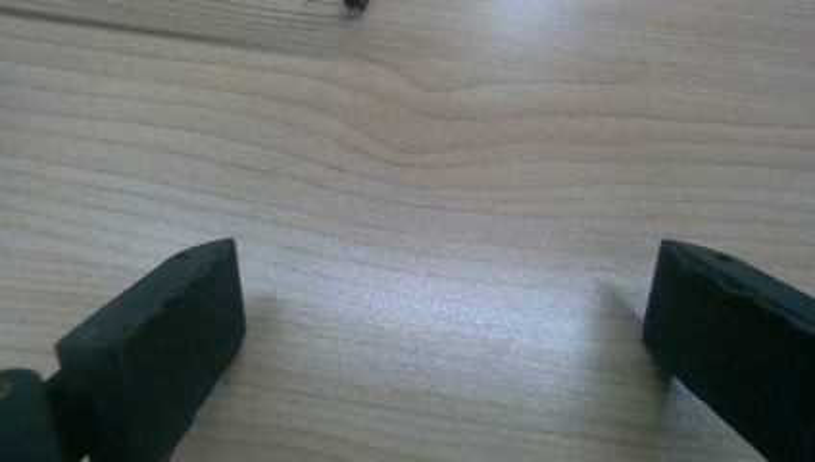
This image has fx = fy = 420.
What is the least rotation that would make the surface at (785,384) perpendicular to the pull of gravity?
75°
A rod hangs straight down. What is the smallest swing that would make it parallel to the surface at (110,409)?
46°
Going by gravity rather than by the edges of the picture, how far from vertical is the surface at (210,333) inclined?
3°
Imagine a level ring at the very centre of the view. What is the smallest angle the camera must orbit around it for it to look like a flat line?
64°
